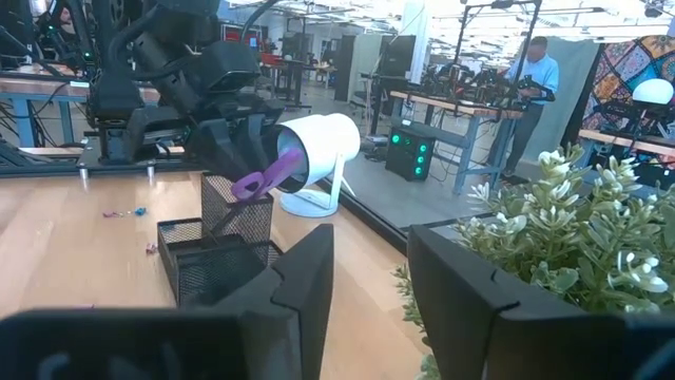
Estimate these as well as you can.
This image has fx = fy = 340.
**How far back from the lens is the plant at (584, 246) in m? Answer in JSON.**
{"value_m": 0.142}

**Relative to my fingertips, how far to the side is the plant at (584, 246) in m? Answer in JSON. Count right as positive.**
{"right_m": 0.093}

